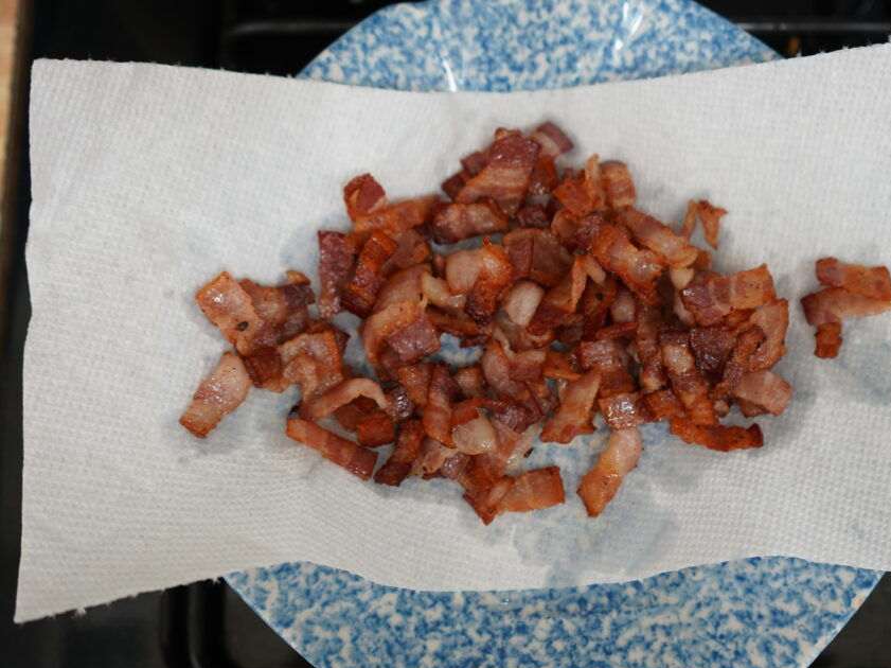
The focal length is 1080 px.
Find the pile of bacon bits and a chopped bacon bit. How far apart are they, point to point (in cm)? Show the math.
Pile of bacon bits: pixel (529, 318), depth ≈ 29.5 cm
Chopped bacon bit: pixel (727, 293), depth ≈ 29.0 cm
Difference in the image plane ≈ 5.4 cm
Depth difference = 29.5 - 29.0 = 0.5 cm
Straight-line distance = √(difference in the image plane² + depth difference²) = √(5.4² + 0.5²) = 5.4 cm
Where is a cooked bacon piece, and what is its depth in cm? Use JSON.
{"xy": [841, 305], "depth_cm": 28.8}
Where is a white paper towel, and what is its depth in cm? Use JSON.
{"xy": [684, 139], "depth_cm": 30.5}
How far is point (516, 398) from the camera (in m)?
0.296
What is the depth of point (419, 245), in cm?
30.4
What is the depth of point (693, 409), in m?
0.290
